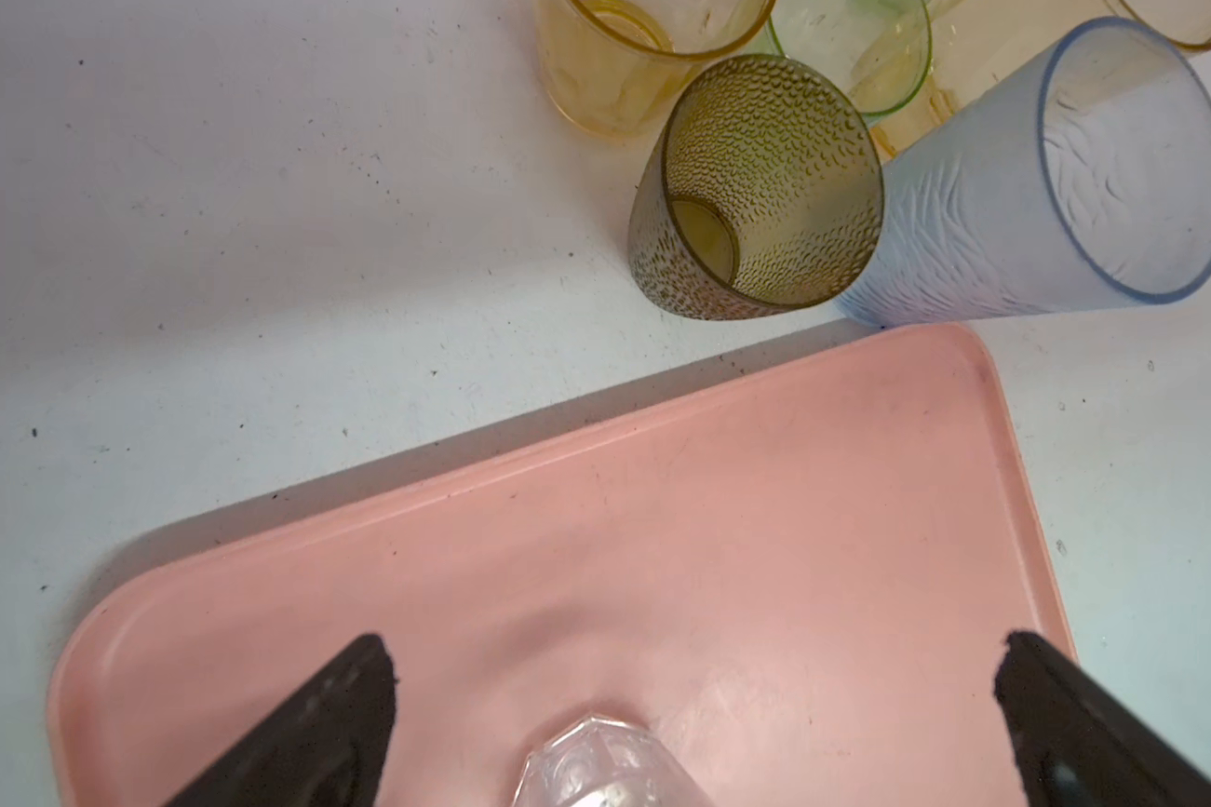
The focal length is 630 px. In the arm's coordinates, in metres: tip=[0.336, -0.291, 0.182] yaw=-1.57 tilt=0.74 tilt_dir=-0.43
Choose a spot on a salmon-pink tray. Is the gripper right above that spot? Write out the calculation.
Salmon-pink tray: at (756, 567)
Where the gripper would land: (544, 536)
Gap right in the image ~ 0.091 m
Gap up in the image ~ -0.016 m
Image right, in the arm's axes = (cos(yaw), sin(yaw)) = (cos(-1.57), sin(-1.57)) = (0.001, -1.000)
Image up, in the arm's axes = (-sin(yaw), cos(yaw)) = (1.000, 0.001)
Move = gap right * image right + gap up * image up = 0.091 * (0.001, -1.000) + (-0.016) * (1.000, 0.001) = (-0.016, -0.091) m
Goal = tip + move = (0.336, -0.291) + (-0.016, -0.091) = (0.320, -0.382) m
Length of the move = sqrt((-0.016)**2 + (-0.091)**2) = 0.092 m
Lined up (within 0.02 m)? 0.092 >= 0.02, so no
